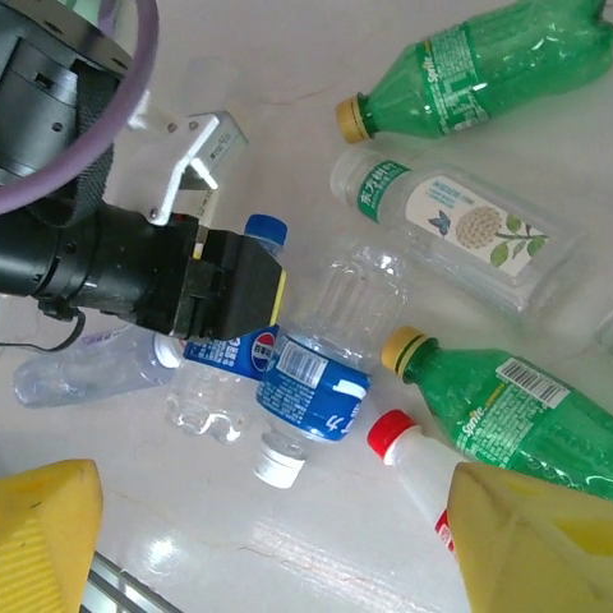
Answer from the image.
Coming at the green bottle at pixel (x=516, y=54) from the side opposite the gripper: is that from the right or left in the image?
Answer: Right
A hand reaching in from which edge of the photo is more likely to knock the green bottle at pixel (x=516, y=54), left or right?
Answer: Right
